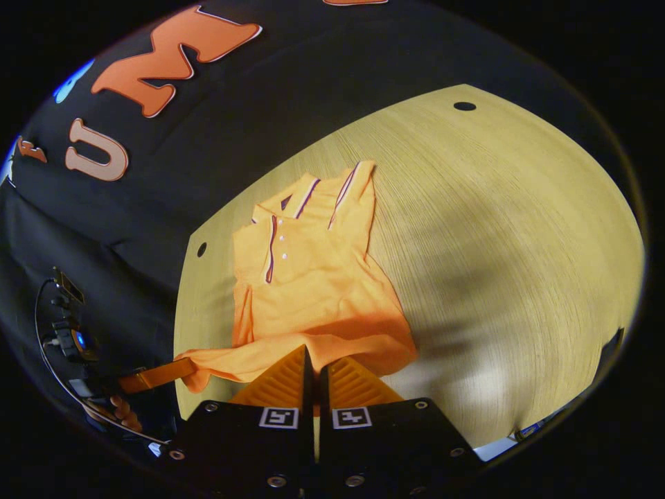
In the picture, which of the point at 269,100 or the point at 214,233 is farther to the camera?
the point at 214,233

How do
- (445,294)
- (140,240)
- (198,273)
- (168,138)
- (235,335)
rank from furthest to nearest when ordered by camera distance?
1. (140,240)
2. (198,273)
3. (168,138)
4. (235,335)
5. (445,294)

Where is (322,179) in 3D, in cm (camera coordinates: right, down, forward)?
(-1.8, -16.0, 43.2)

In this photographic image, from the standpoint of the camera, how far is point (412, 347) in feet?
0.663

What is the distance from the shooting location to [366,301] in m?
0.255

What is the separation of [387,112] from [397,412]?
60.3 centimetres

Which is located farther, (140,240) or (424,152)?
(140,240)

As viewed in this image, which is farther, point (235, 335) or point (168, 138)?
point (168, 138)

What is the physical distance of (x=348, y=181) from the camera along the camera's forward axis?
349 millimetres

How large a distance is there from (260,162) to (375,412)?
63.1 cm

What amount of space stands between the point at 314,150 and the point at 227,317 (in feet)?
1.578

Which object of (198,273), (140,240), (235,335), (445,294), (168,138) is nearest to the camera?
(445,294)

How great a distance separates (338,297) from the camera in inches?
10.83

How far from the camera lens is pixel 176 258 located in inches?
29.62

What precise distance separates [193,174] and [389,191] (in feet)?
1.766

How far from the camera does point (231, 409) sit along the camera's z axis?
0.194 ft

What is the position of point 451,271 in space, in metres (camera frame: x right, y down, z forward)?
(0.133, 0.026, 0.223)

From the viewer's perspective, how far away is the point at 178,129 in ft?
1.223

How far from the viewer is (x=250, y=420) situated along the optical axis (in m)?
0.055

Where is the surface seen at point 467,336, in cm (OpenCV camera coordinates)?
(13.9, 9.7, 18.0)

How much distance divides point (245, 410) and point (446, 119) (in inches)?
20.87

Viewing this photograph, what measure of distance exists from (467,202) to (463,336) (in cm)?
18.5

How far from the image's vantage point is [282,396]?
0.082 m
